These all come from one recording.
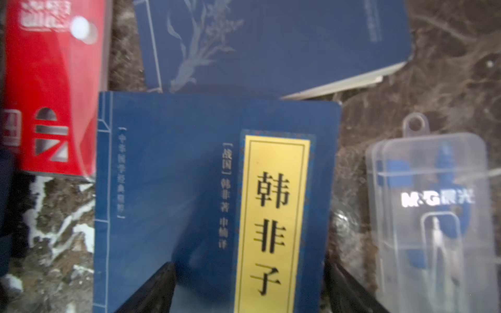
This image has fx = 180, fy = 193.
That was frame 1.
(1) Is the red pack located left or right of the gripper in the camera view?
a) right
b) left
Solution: b
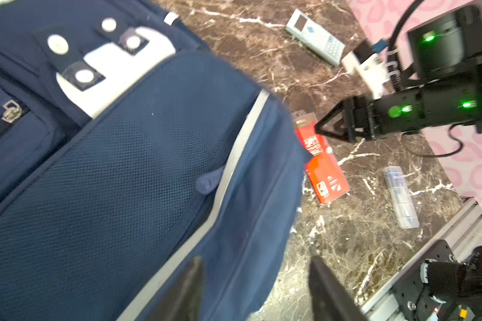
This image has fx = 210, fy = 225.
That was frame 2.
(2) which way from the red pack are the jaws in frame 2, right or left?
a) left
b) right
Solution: a
